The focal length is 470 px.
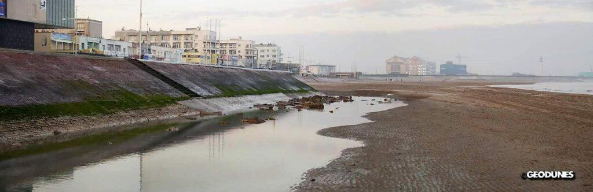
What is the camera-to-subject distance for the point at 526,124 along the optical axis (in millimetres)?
36719

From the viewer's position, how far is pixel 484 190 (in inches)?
630

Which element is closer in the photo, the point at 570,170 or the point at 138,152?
the point at 570,170

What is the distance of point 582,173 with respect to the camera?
59.4 feet

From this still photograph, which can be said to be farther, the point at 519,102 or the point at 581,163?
the point at 519,102

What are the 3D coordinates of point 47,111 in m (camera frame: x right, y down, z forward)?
(-16.16, 1.03, 30.25)

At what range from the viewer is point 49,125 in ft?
94.4

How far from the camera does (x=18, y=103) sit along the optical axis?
1145 inches

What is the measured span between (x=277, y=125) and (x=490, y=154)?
61.6 feet

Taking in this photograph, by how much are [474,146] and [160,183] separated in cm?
1716

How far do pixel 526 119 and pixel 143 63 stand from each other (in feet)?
140

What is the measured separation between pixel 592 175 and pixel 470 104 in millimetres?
45489

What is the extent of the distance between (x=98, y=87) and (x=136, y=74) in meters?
10.1

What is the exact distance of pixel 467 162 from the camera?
20984 mm

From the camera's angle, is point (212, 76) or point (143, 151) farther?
point (212, 76)

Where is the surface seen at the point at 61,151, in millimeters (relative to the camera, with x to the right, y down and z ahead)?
(-11877, 2790, 23484)

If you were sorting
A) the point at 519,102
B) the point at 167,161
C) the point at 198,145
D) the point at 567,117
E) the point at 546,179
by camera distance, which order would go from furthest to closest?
the point at 519,102 > the point at 567,117 > the point at 198,145 > the point at 167,161 > the point at 546,179

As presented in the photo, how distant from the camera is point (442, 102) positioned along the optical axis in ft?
223

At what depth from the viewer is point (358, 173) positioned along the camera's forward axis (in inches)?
750

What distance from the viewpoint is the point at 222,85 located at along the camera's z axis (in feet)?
216

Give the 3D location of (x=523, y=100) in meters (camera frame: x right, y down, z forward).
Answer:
(33.52, 0.73, 68.81)

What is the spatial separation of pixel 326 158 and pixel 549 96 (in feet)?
232

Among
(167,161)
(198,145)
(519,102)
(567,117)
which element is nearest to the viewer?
(167,161)
